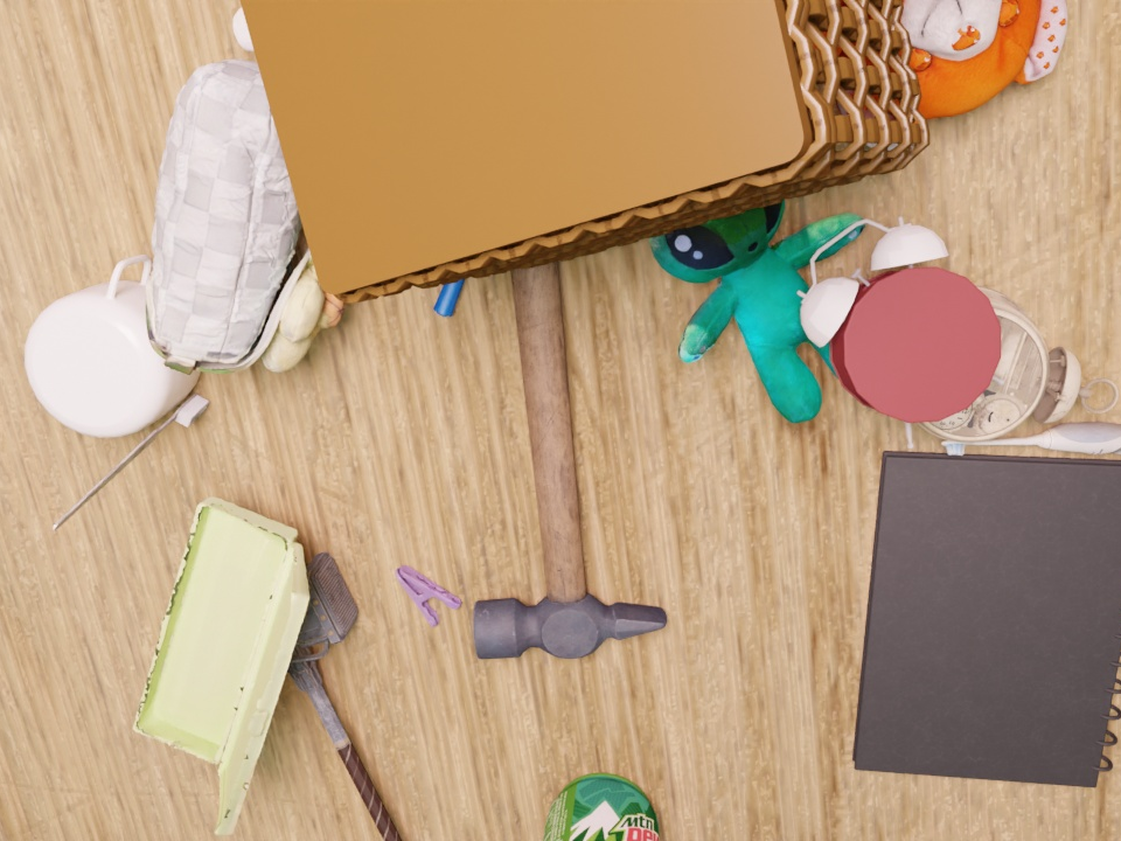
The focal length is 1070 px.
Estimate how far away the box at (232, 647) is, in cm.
69.9
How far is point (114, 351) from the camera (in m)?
0.65
